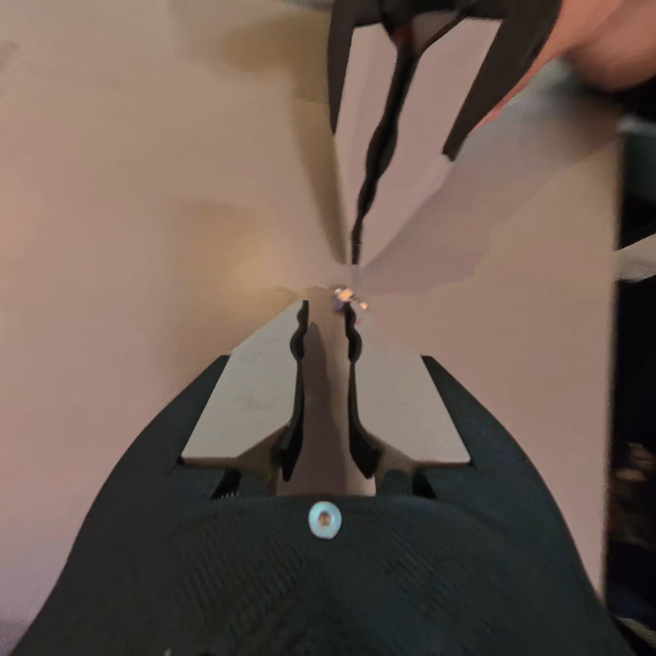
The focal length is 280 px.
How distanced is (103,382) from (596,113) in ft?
1.319

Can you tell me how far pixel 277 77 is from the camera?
21.2cm

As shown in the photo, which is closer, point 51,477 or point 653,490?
point 51,477

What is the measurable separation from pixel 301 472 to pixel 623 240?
521 mm

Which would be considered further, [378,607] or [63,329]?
[63,329]

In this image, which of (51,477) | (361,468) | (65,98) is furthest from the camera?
(65,98)

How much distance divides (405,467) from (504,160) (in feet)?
0.789

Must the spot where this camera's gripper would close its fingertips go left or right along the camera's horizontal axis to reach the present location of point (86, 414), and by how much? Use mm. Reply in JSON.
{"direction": "left", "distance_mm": 133}

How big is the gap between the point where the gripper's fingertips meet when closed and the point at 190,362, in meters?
0.088

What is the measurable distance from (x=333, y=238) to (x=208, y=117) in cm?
13.2

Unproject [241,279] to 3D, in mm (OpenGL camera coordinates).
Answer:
(-55, 30, -175)

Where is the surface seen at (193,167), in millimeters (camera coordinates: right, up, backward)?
(-93, 111, -191)

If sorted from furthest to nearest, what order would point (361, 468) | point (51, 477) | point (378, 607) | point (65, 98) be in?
point (65, 98), point (51, 477), point (361, 468), point (378, 607)

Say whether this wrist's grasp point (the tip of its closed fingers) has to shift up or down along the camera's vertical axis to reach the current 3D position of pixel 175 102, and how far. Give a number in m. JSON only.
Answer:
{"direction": "up", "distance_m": 0.150}

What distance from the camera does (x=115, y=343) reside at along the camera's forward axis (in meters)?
0.162

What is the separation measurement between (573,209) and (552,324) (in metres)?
0.091

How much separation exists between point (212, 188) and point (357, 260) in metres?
0.115

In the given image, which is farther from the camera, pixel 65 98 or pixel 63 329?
pixel 65 98

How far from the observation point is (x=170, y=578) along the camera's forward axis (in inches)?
1.69

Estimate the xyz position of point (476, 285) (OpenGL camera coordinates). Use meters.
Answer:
(0.099, 0.028, -0.183)

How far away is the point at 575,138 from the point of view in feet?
0.700

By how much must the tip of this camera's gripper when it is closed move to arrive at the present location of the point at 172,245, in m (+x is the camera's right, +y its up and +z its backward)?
(-0.100, 0.038, -0.025)

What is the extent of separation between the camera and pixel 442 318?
17.7 centimetres

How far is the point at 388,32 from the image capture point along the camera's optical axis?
0.122 metres

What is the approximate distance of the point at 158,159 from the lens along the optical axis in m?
0.191

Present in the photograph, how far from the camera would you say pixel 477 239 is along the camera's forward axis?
19.0 centimetres

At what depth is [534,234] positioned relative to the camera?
193mm
